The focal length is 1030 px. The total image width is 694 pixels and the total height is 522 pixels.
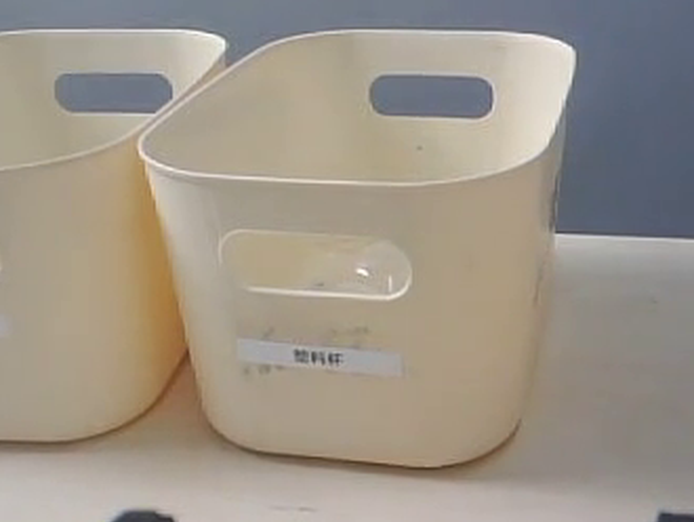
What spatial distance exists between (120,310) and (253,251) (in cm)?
12.0

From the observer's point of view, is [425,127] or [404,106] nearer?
[425,127]

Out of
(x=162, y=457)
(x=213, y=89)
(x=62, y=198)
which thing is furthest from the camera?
(x=213, y=89)

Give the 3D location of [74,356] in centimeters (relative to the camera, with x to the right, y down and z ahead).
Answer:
(-12.2, 4.3, 47.5)

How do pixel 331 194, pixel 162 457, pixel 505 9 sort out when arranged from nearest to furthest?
pixel 331 194 < pixel 162 457 < pixel 505 9

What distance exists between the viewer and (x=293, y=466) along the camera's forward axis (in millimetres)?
477

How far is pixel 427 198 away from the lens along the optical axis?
15.34 inches

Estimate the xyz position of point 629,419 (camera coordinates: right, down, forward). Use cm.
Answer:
(13.6, 7.6, 48.8)

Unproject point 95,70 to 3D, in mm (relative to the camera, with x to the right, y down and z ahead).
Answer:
(-152, -116, 655)

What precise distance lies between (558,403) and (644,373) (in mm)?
53

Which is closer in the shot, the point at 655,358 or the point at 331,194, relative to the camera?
the point at 331,194

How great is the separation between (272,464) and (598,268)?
26.5 cm

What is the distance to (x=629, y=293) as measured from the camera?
0.604 meters

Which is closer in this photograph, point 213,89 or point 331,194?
point 331,194

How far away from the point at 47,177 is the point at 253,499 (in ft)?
0.530

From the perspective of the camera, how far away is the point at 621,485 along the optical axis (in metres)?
0.444

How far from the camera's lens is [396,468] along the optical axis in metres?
0.469

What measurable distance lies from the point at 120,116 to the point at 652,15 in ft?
1.600

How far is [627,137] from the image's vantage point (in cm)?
94.9

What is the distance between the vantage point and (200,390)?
0.492m

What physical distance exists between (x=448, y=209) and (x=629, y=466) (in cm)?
15.6

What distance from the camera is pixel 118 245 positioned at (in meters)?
0.467

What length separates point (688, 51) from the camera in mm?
906
